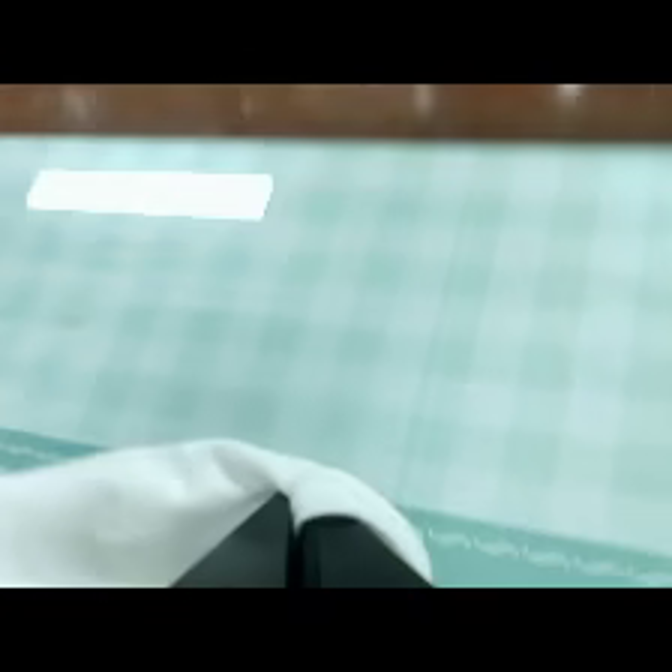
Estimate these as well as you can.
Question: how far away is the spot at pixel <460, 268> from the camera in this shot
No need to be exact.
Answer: About 24 inches from the camera.

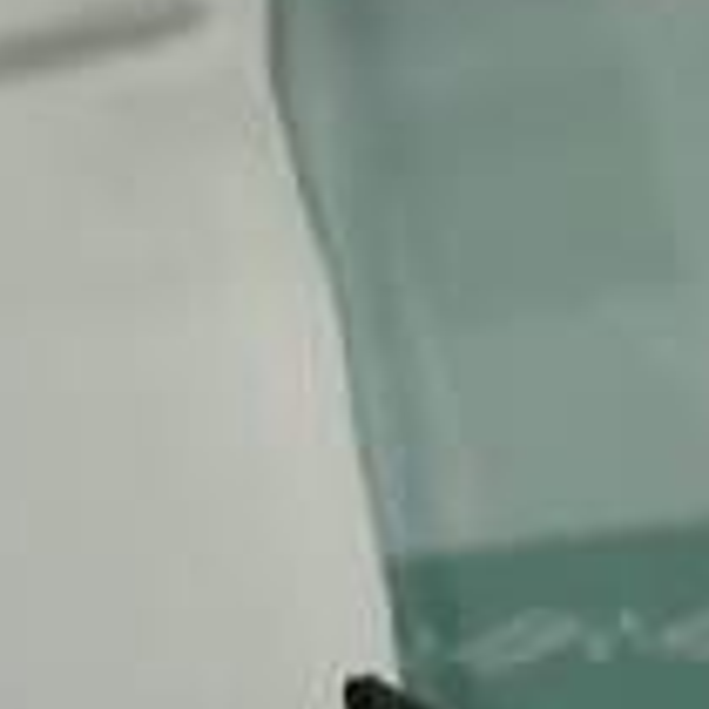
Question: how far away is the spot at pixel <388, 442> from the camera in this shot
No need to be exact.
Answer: About 11 inches from the camera.

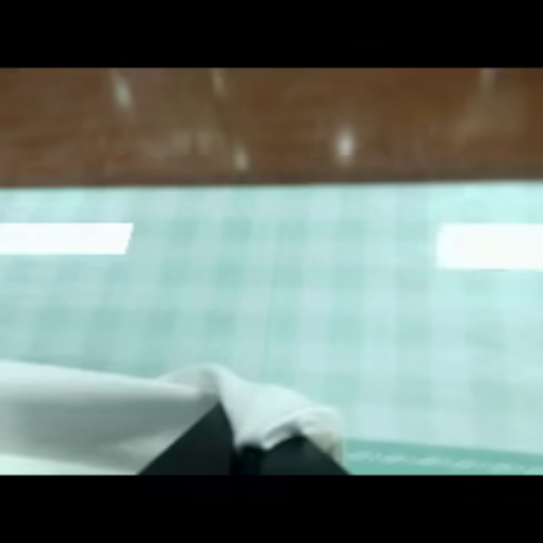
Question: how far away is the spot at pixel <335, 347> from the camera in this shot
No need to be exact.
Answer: About 26 inches from the camera.

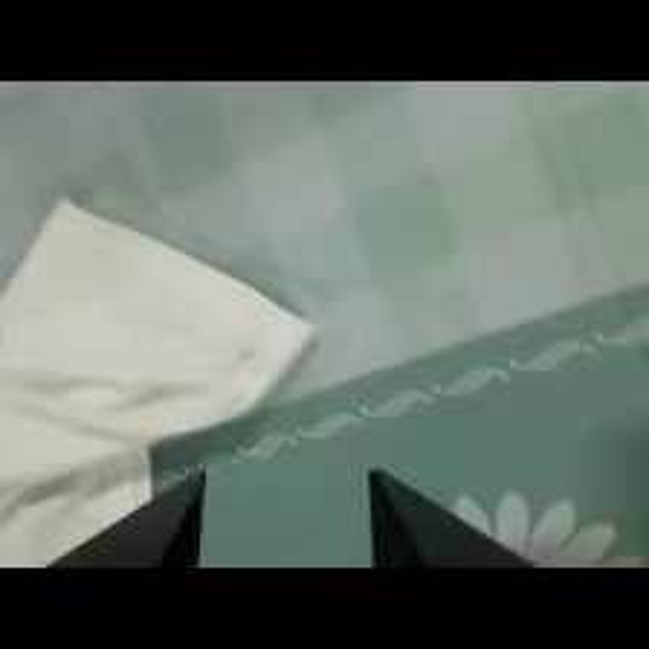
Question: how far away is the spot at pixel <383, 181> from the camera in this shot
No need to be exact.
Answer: About 12 inches from the camera.

